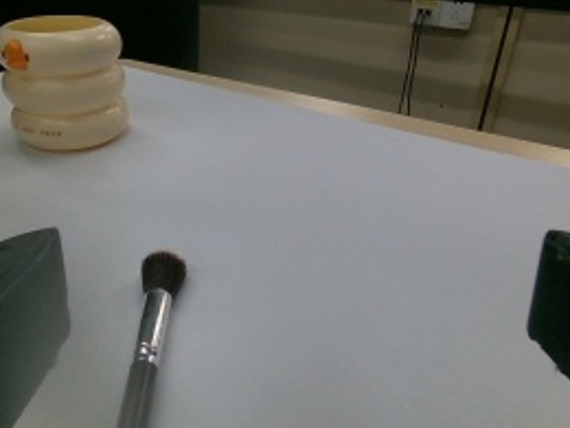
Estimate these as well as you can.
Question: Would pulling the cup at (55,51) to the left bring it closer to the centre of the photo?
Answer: no

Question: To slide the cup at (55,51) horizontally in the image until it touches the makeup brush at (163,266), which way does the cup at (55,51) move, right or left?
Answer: right

